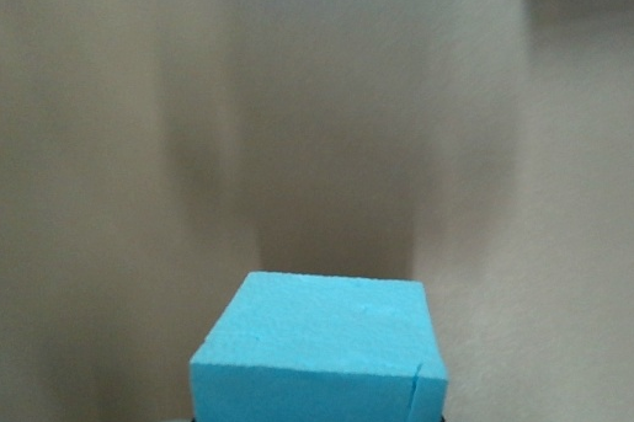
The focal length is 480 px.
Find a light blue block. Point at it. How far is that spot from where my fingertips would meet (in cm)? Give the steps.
Where the fingertips would meet: at (327, 414), depth ≈ 16.4 cm
Light blue block: at (319, 373), depth ≈ 10.8 cm
Ahead = object depth - fingertip depth = 10.8 - 16.4 = -5.6 cm
Right of the fingertips ≈ 0.2 cm
Down from the fingertips ≈ -3.1 cm
Distance = √(ahead² + right² + down²) = √((-5.6)² + 0.2² + (-3.1)²) = 6.4 cm
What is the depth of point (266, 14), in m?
0.19
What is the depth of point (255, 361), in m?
0.11
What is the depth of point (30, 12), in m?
0.21
